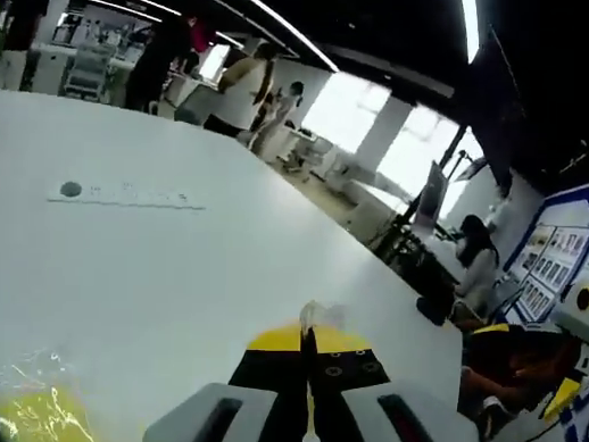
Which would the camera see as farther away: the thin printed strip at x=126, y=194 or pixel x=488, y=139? pixel x=488, y=139
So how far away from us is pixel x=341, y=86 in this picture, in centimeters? 499.5
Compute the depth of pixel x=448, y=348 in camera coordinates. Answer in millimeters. 405
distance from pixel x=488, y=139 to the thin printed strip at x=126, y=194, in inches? 40.4
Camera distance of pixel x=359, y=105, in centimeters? 478.3
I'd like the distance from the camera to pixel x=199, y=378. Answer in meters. 0.167
